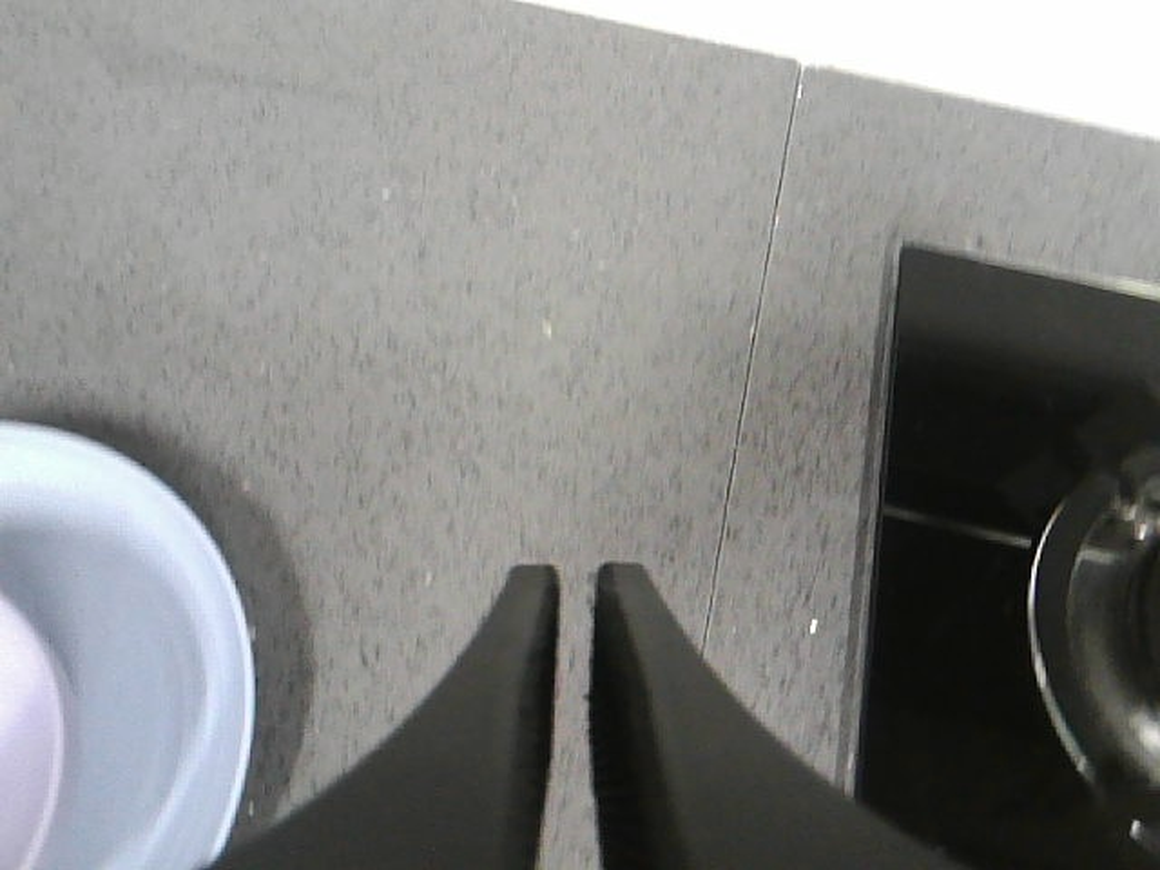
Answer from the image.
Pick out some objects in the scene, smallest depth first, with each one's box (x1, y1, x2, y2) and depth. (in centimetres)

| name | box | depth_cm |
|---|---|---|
| pink bowl | [0, 596, 65, 870] | 30.7 |
| light blue bowl | [0, 422, 254, 870] | 32.6 |
| black stove | [856, 248, 1160, 870] | 40.0 |

